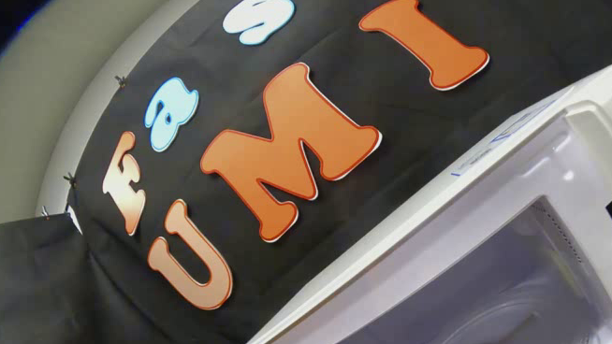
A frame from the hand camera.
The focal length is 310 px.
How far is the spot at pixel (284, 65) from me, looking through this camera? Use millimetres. 655 mm
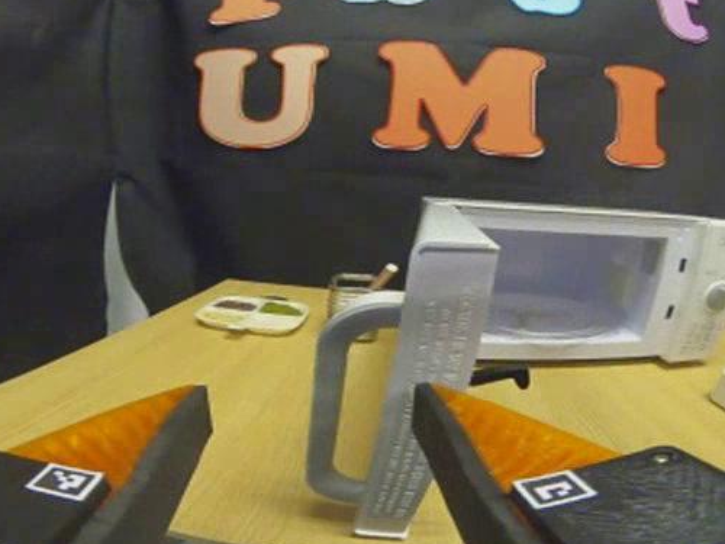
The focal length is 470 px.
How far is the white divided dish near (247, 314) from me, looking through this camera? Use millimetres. 745 mm
